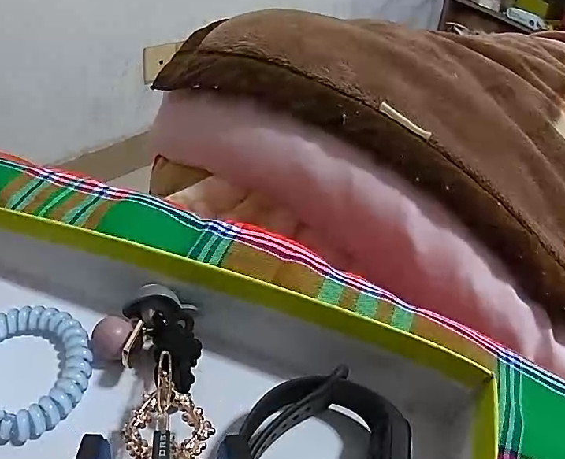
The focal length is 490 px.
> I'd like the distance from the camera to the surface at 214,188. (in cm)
37.7 centimeters
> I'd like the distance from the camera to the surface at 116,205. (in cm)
21.7 centimeters
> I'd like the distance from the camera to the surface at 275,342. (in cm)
15.9 centimeters
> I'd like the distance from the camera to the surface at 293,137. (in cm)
33.1 centimeters
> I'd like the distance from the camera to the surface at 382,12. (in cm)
161.7 centimeters
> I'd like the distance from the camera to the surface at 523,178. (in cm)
34.8 centimeters
